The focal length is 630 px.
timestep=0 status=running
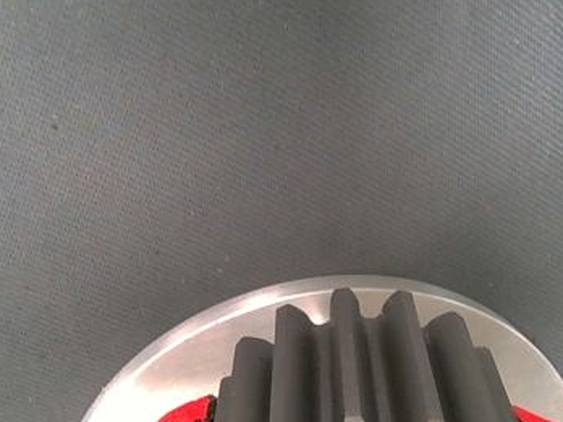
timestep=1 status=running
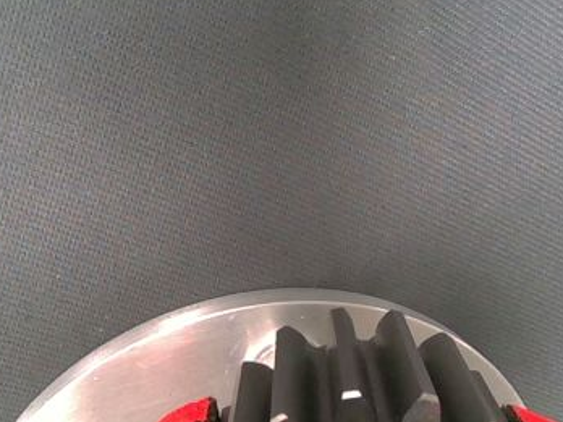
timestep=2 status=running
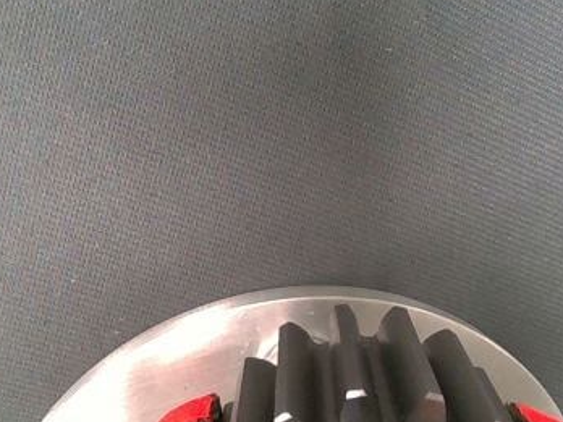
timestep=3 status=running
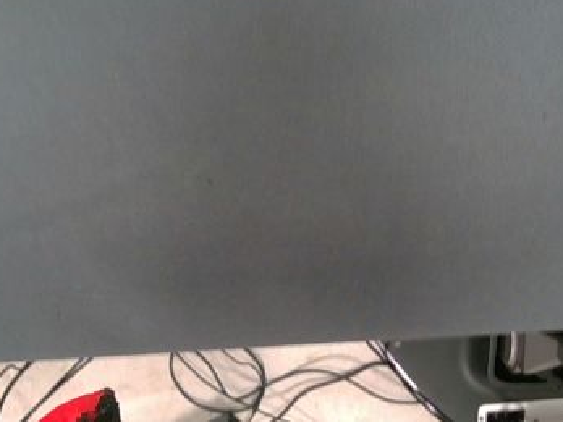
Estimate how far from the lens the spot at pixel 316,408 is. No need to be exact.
134 centimeters
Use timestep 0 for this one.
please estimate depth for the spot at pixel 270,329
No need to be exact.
13 centimeters
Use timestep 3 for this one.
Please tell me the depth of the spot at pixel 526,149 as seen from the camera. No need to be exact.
18 centimeters
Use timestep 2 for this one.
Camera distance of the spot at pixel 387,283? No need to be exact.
12 centimeters
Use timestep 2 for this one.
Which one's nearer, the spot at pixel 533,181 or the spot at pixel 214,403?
The spot at pixel 214,403
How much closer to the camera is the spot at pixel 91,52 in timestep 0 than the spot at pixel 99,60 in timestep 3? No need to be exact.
6 centimeters
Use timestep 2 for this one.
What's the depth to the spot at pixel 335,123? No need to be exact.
11 centimeters
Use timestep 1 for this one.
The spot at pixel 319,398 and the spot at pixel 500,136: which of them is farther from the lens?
The spot at pixel 500,136
